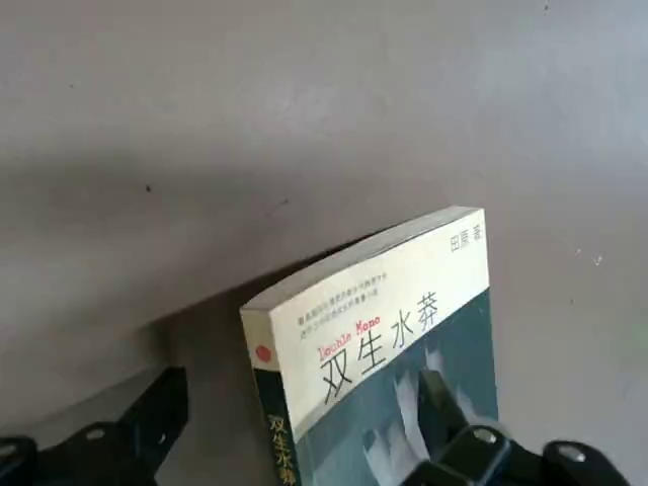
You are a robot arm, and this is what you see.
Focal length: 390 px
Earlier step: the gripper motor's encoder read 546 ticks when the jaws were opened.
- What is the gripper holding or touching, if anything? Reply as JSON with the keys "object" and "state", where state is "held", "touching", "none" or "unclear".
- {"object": "book", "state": "unclear"}
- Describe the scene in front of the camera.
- A paperback with a cream and dark teal cover and Chinese characters on it sits against a plain greyish background. Black gripper fingers come in from the bottom left and bottom right of the view. The book casts a shadow to its left.
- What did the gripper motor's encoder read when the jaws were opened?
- 546 ticks
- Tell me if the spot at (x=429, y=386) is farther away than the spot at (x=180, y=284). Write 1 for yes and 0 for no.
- 0
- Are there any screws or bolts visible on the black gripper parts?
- Yes, round metal fasteners are visible on them.
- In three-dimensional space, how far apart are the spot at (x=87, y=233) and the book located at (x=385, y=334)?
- About 12.3 cm.
